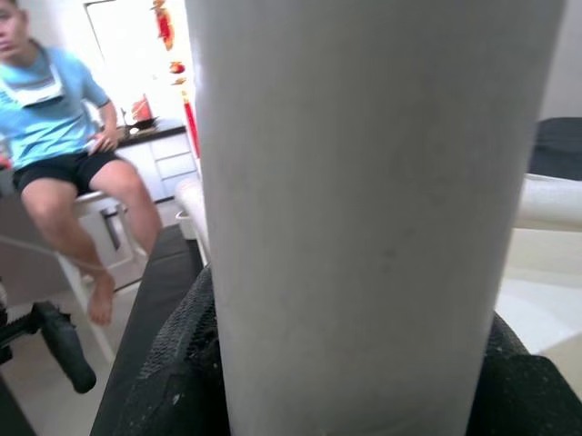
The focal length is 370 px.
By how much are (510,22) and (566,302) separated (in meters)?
0.244

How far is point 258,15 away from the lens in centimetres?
4.9

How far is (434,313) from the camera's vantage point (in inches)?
2.25

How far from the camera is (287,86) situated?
5.0 centimetres

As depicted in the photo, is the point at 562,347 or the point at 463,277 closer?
the point at 463,277

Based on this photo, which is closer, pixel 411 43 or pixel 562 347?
pixel 411 43

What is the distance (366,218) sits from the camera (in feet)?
0.172

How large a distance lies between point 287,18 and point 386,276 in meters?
0.038

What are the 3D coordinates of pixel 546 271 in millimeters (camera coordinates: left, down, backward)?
(-177, 38, -253)

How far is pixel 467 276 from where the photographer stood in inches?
2.25

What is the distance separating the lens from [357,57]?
4.6 centimetres

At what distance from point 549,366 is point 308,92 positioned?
0.208 ft

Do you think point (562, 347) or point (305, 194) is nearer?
point (305, 194)

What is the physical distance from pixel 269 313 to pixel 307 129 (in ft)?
0.096

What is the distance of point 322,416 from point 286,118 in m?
0.047

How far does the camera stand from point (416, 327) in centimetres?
5.7

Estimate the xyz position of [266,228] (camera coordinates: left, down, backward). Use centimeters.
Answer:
(0.4, 0.2, -5.7)

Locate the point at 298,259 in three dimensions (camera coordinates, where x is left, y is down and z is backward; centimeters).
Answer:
(-0.1, 0.7, -5.6)

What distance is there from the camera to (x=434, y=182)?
5.1 centimetres

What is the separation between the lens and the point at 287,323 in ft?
0.191
